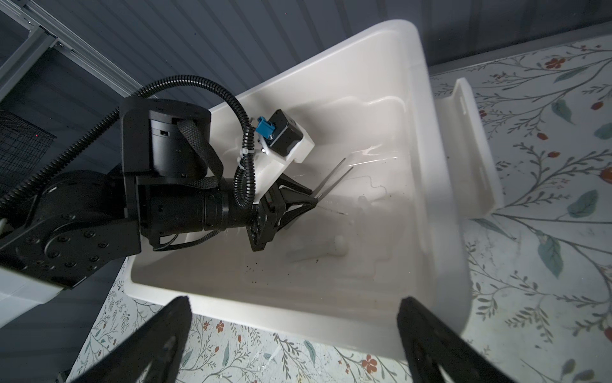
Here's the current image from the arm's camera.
From the lens, the spot at [179, 212] is about 7.9 inches away.
From the lens, the spot at [127, 68] is about 24.2 inches away.
Measured from the camera, the spot at [105, 317] is 21.6 inches away.
